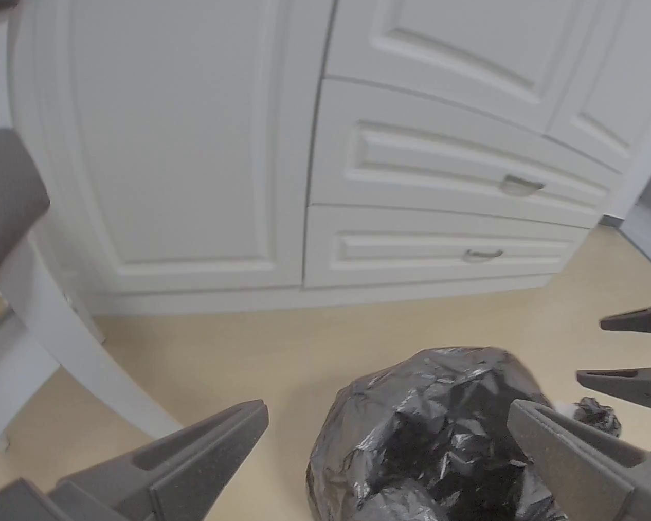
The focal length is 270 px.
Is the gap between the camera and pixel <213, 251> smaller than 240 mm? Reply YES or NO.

NO

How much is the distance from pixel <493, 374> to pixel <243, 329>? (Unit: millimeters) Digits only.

467

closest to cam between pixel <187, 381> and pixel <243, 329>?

pixel <187, 381>

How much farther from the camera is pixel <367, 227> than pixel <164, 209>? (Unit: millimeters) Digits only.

70

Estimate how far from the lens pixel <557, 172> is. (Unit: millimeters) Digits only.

400

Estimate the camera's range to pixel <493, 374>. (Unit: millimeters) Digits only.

236

